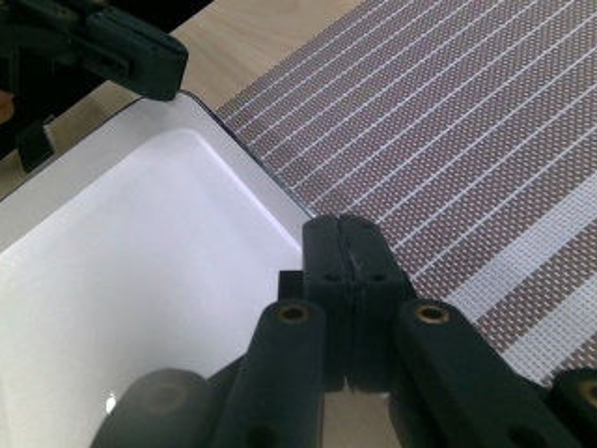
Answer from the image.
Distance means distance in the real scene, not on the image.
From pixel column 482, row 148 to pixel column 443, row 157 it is 1.5 cm.
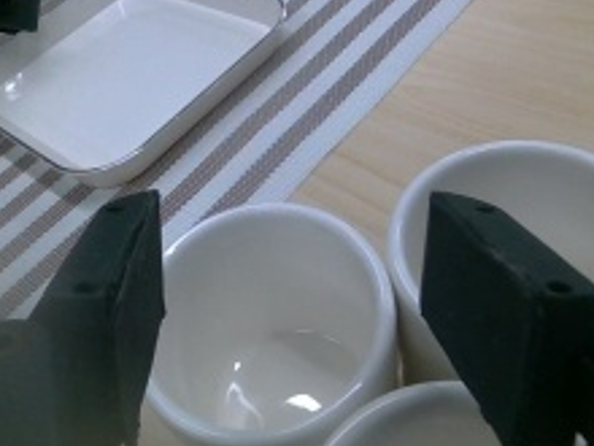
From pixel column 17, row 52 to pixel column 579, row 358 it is 35.0 cm.
